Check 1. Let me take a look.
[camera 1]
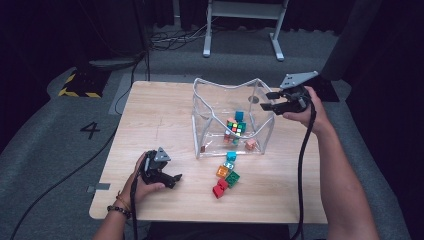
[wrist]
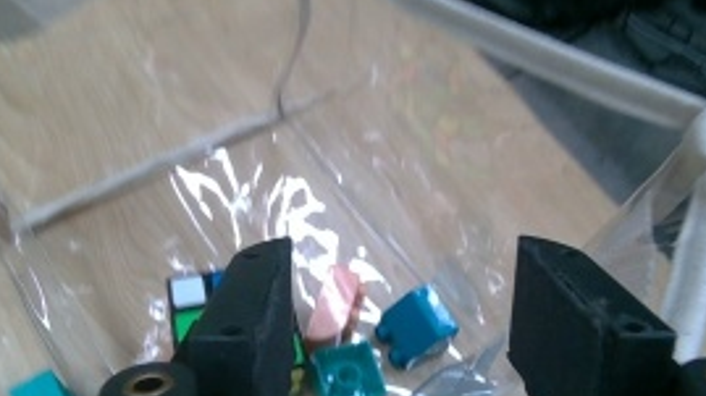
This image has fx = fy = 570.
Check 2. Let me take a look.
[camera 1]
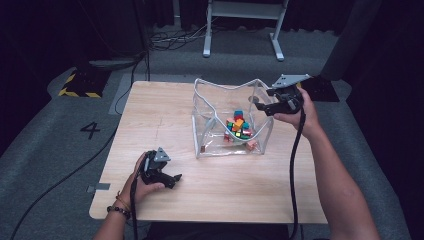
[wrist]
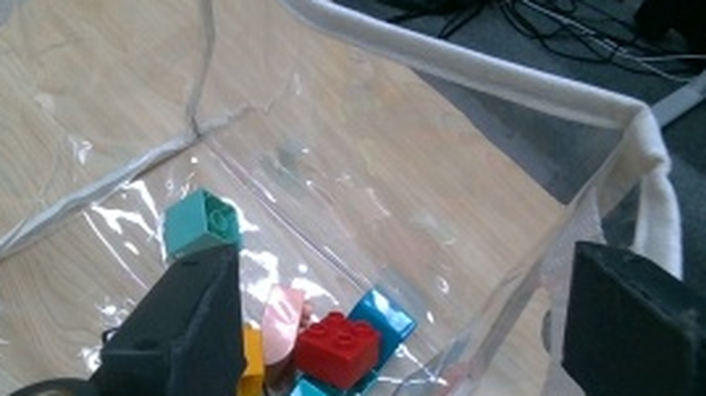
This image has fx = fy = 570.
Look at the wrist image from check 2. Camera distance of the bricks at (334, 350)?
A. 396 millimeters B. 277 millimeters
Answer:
B.
